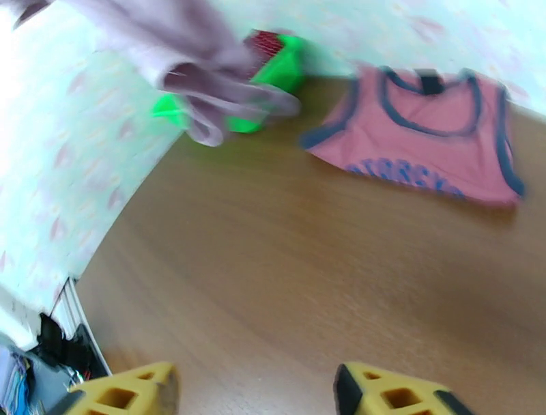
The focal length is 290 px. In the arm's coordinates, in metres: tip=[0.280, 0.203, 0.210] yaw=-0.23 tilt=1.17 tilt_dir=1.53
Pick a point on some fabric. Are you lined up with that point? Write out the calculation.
Fabric: at (444, 141)
Going straight down, the gripper lands at: (353, 390)
Gap right in the picture ≈ 0.179 m
Gap up in the picture ≈ 0.252 m
Picture right, in the arm's axes = (cos(yaw), sin(yaw)) = (cos(-0.23), sin(-0.23)) = (0.974, -0.228)
Picture up, in the arm's axes = (-sin(yaw), cos(yaw)) = (0.228, 0.974)
Move = gap right * picture right + gap up * picture up = 0.179 * (0.974, -0.228) + 0.252 * (0.228, 0.974) = (0.232, 0.205) m
Goal = tip + move = (0.280, 0.203) + (0.232, 0.205) = (0.512, 0.408) m
Distance to move = sqrt(0.232^2 + 0.205^2) = 0.310 m
Lined up (within 0.02 m)? 0.310 >= 0.02, so no
